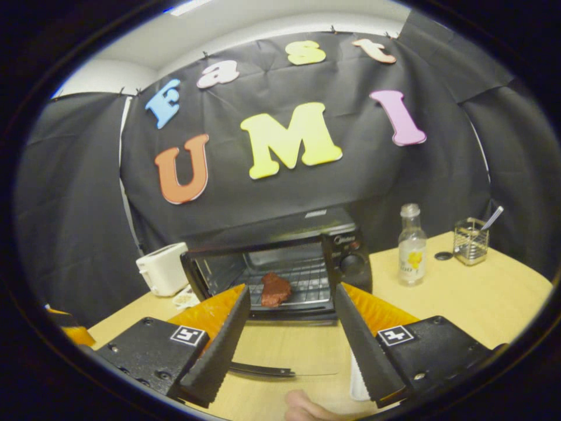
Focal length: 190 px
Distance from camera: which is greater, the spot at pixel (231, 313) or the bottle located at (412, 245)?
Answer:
the bottle located at (412, 245)
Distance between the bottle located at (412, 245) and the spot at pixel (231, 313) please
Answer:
approx. 0.358 m
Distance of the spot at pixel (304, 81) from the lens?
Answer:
approx. 0.620 m
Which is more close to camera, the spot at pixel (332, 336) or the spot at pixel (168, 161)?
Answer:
the spot at pixel (332, 336)
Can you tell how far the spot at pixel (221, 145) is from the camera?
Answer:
approx. 0.690 m
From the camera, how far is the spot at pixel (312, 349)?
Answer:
approx. 0.222 m
